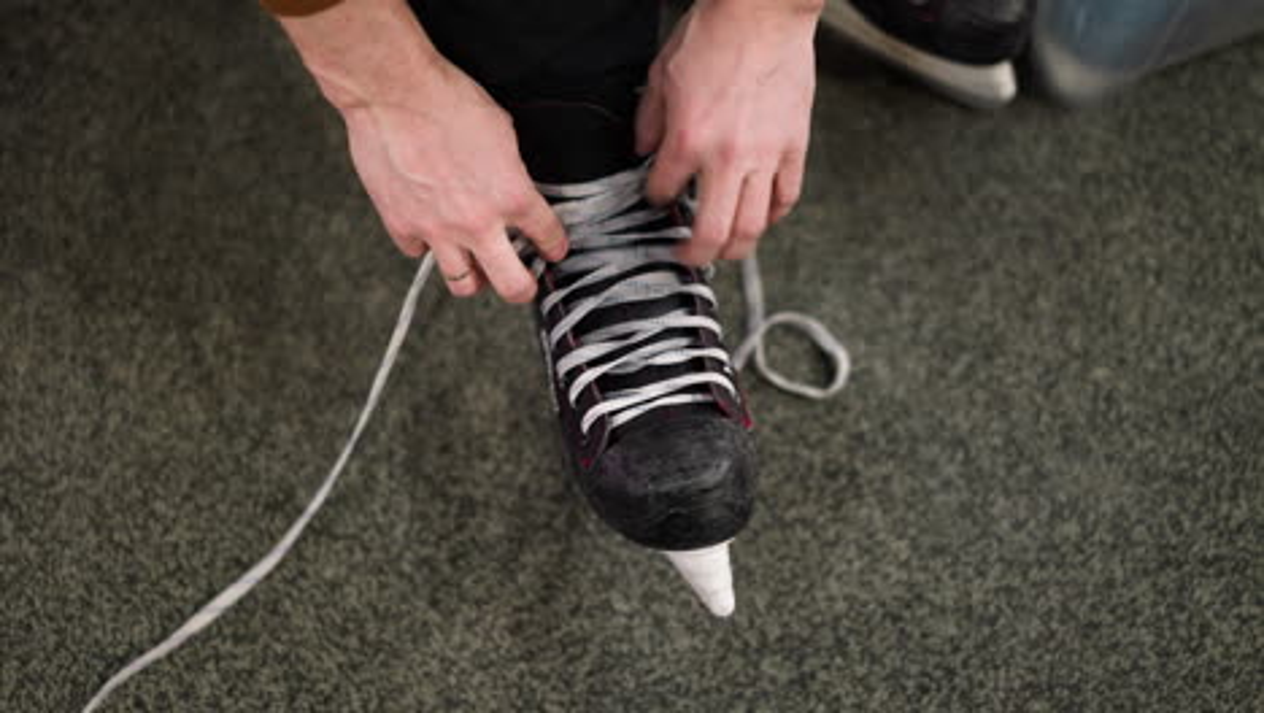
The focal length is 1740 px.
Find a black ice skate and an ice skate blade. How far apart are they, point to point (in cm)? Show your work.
Black ice skate: pixel (638, 352), depth ≈ 94.7 cm
Ice skate blade: pixel (708, 576), depth ≈ 97.0 cm
Difference in the image plane ≈ 13.1 cm
Depth difference = 97.0 − 94.7 = 2.3 cm
Distance = √(difference in the image plane² + depth difference²) = √(13.1² + 2.3²) = 13.3 cm
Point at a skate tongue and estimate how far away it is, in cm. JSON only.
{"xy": [573, 139], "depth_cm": 92.6}
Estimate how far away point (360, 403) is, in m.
1.098
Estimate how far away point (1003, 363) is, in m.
1.112
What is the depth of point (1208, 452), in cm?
108.2
